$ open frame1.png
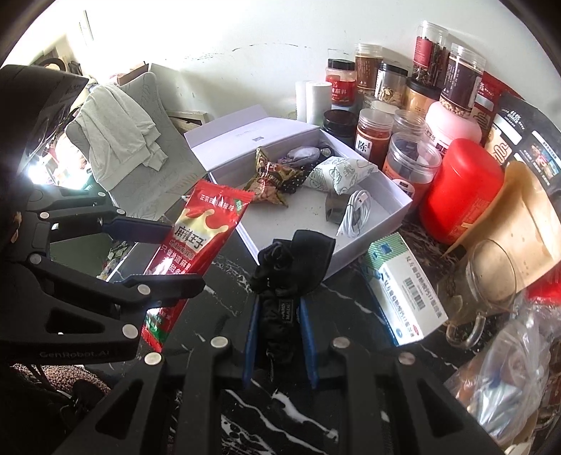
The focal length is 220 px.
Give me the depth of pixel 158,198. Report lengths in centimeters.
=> I'd estimate 84.7 cm.
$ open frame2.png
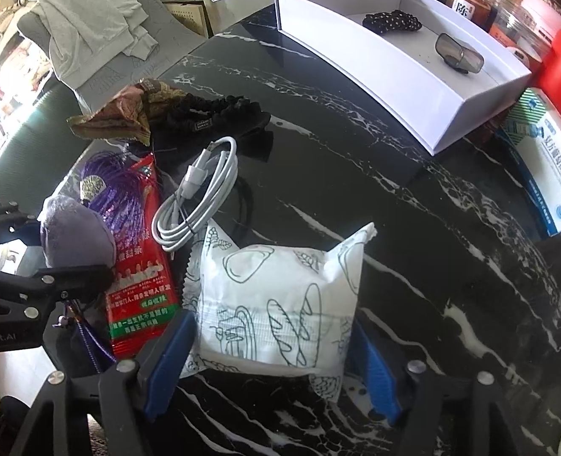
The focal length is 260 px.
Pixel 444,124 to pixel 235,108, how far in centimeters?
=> Around 16.2 cm.
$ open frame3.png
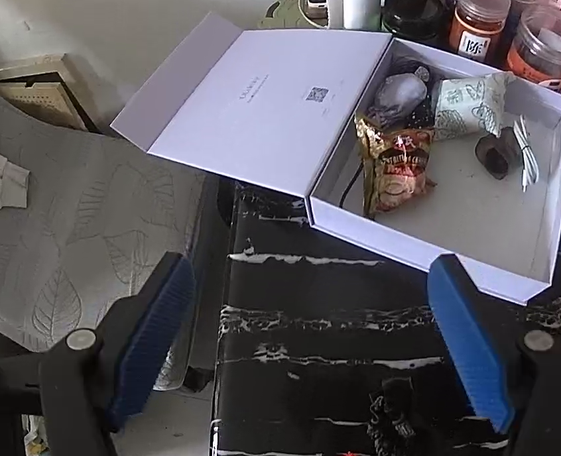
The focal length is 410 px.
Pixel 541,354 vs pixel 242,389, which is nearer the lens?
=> Pretty sure it's pixel 541,354.
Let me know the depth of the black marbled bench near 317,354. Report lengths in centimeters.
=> Roughly 39.8 cm.
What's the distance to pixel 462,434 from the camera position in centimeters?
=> The depth is 34.3 cm.
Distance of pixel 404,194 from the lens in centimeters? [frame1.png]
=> About 28.5 cm.
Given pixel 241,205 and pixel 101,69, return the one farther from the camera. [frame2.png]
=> Pixel 101,69 is further.
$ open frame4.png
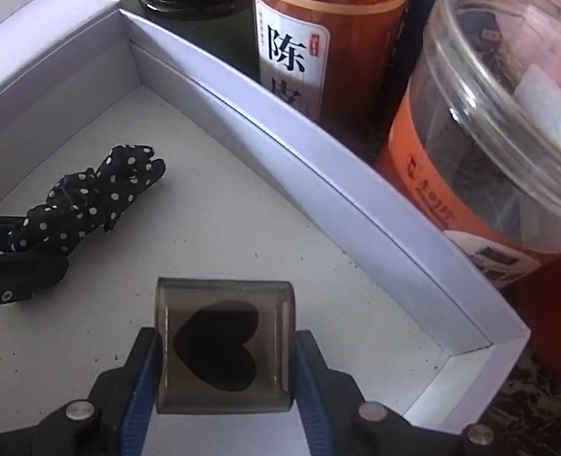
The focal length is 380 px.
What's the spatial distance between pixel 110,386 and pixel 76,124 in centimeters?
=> 16.8 cm or so.
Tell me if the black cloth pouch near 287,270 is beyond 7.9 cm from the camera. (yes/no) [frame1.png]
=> yes
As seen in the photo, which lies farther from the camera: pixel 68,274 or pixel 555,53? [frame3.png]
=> Pixel 68,274 is deeper.
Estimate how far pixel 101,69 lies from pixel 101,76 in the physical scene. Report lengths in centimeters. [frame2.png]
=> It's about 2.9 cm.
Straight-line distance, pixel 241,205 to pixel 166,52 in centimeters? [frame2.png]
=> About 66.7 cm.
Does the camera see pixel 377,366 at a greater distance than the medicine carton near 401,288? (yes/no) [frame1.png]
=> no
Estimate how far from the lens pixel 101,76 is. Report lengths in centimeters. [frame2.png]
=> Looks like 45.7 cm.
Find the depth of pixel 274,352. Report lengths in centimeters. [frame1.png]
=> 9.3 cm.
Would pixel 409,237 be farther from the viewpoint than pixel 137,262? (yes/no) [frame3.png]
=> no
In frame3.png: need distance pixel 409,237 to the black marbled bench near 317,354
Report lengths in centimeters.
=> Roughly 14.7 cm in a straight line.
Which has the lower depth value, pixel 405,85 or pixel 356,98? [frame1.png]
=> Going with pixel 405,85.
